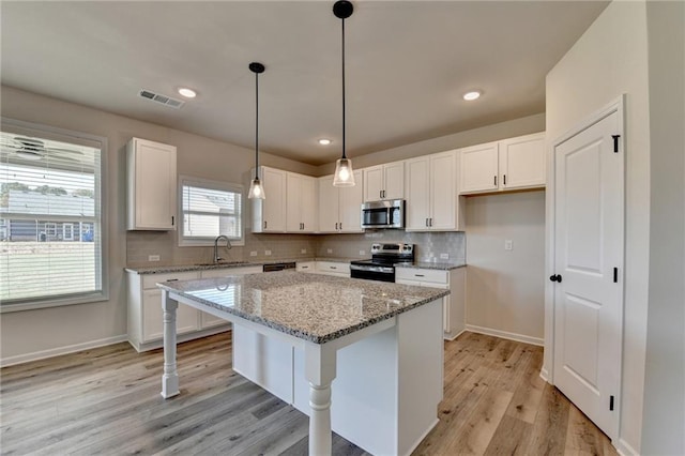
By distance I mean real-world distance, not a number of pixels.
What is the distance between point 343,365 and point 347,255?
136 inches

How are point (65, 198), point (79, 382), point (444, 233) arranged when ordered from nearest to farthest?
point (79, 382) < point (65, 198) < point (444, 233)

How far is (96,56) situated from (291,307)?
254 cm

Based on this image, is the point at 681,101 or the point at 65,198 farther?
the point at 65,198

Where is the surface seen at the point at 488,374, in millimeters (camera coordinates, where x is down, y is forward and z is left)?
(1347, 2719, -1347)

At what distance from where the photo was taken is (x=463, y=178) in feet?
12.1

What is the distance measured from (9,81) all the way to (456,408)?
15.7ft

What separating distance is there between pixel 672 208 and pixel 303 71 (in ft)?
8.49

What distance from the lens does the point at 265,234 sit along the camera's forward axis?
16.2 feet

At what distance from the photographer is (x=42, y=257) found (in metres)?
3.04

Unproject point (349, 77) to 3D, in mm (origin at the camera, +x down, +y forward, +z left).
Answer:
(-1343, 2635, -62)

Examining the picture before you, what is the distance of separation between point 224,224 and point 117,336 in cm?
187

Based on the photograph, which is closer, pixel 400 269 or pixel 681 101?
pixel 681 101

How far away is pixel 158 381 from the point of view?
257cm

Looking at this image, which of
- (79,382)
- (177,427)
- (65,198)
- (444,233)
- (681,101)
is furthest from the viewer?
(444,233)

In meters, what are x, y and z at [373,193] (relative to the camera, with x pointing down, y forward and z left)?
(-0.54, 4.57, -0.47)

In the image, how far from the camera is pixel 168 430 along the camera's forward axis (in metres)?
1.92

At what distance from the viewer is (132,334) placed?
134 inches

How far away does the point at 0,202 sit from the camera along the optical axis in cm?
280

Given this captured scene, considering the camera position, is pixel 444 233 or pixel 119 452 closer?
pixel 119 452

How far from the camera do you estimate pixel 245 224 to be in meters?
4.66

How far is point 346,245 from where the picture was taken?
530cm

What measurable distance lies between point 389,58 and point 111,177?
3.34 meters
